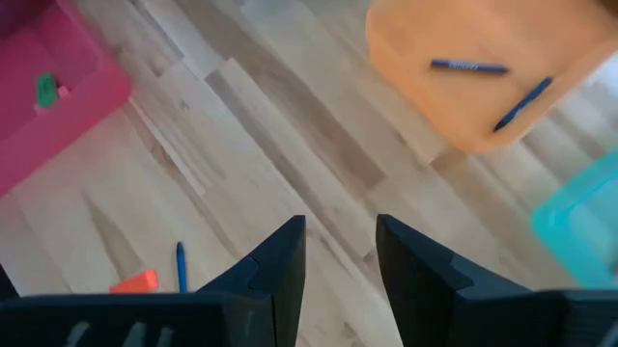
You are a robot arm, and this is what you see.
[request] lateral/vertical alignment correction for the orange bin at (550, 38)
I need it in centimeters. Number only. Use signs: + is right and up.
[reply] 26.0, 7.7
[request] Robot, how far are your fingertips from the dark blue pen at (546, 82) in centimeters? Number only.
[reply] 36.2
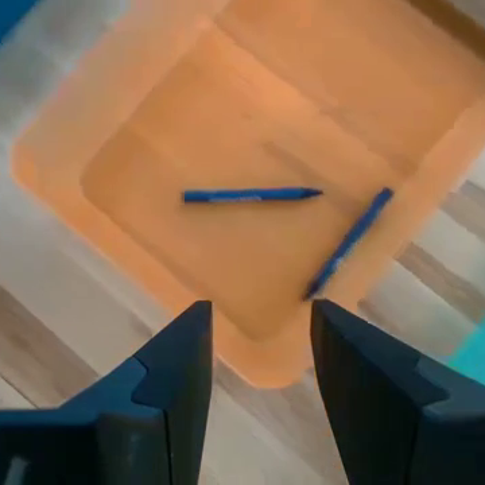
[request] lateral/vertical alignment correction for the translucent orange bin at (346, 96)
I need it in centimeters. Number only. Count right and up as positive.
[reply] 6.8, 4.5
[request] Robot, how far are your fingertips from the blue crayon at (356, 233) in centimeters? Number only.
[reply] 18.4
